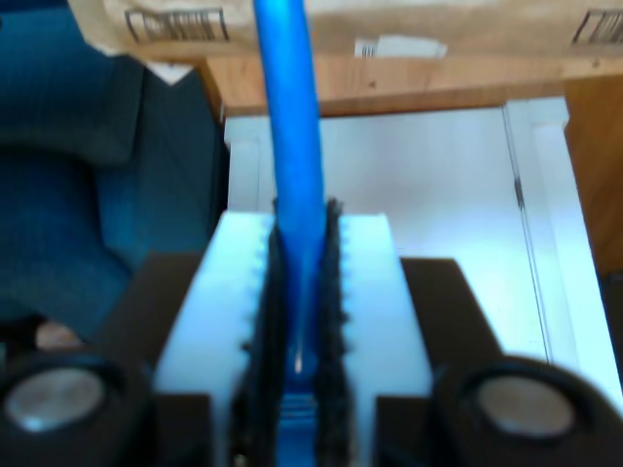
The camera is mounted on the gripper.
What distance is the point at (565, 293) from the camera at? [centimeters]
166.3 centimeters
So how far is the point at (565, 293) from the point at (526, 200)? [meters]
0.314 meters
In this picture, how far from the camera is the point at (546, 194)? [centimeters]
183.0 centimeters
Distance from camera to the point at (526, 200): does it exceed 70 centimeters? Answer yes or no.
yes
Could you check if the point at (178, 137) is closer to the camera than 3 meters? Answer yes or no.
yes
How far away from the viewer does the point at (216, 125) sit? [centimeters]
186.7 centimeters
